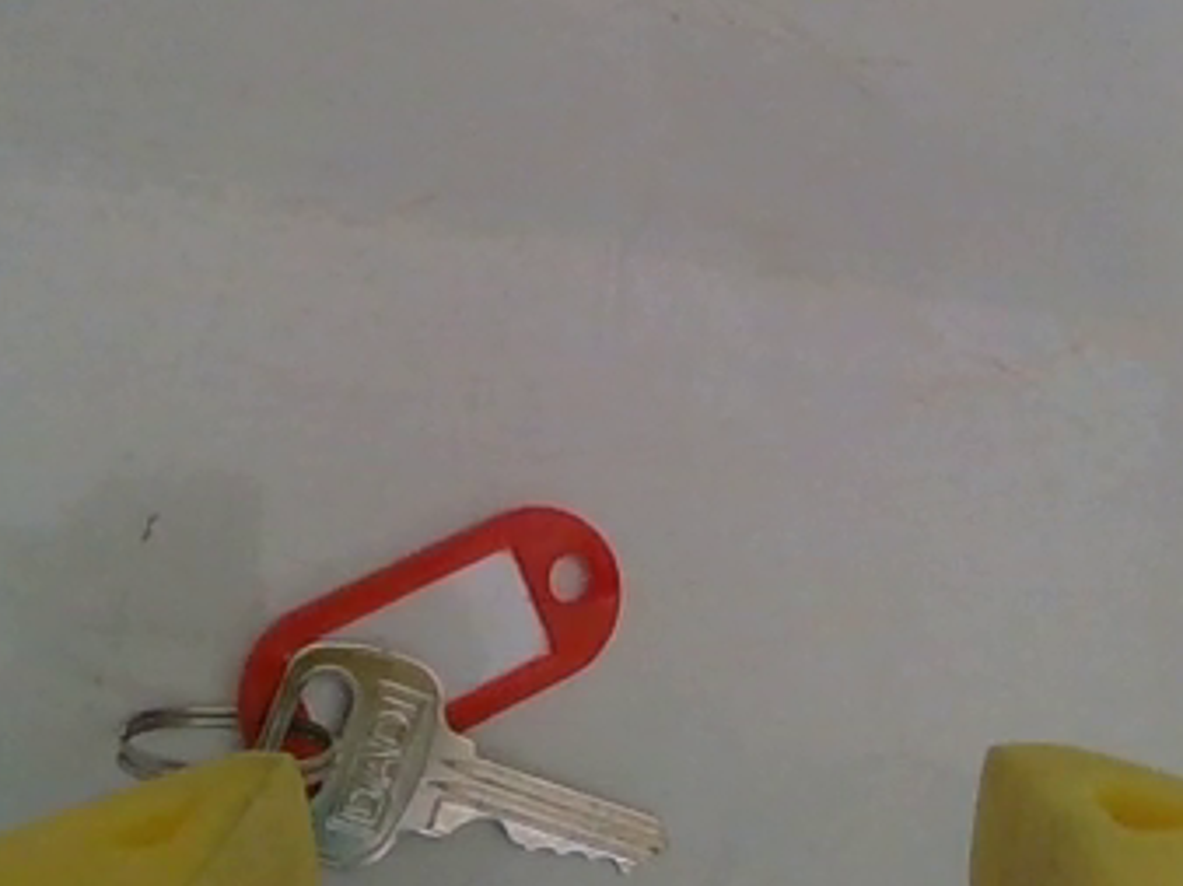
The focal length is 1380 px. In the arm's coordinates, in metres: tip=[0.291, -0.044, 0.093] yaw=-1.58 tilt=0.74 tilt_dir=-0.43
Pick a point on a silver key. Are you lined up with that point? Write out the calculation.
Silver key: at (400, 775)
Where the gripper would land if it went straight down: (419, 728)
Gap right in the picture ~ -0.002 m
Gap up in the picture ~ -0.005 m
Picture right, in the arm's axes = (cos(yaw), sin(yaw)) = (cos(-1.58), sin(-1.58)) = (-0.009, -1.000)
Picture up, in the arm's axes = (-sin(yaw), cos(yaw)) = (1.000, -0.009)
Move = gap right * picture right + gap up * picture up = -0.002 * (-0.009, -1.000) + (-0.005) * (1.000, -0.009) = (-0.005, 0.002) m
New position = tip + move = (0.291, -0.044) + (-0.005, 0.002) = (0.286, -0.042) m
Length of the move = sqrt((-0.005)**2 + 0.002**2) = 0.005 m
Lined up (within 0.02 m)? 0.005 < 0.02, so yes
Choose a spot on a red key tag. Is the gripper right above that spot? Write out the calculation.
Red key tag: at (512, 604)
Where the gripper would land if it went straight down: (419, 728)
Gap right in the picture ~ 0.012 m
Gap up in the picture ~ 0.015 m
Picture right, in the arm's axes = (cos(yaw), sin(yaw)) = (cos(-1.58), sin(-1.58)) = (-0.009, -1.000)
Picture up, in the arm's axes = (-sin(yaw), cos(yaw)) = (1.000, -0.009)
Move = gap right * picture right + gap up * picture up = 0.012 * (-0.009, -1.000) + 0.015 * (1.000, -0.009) = (0.015, -0.012) m
New position = tip + move = (0.291, -0.044) + (0.015, -0.012) = (0.306, -0.056) m
Length of the move = sqrt(0.015**2 + (-0.012)**2) = 0.019 m
Lined up (within 0.02 m)? 0.019 < 0.02, so yes
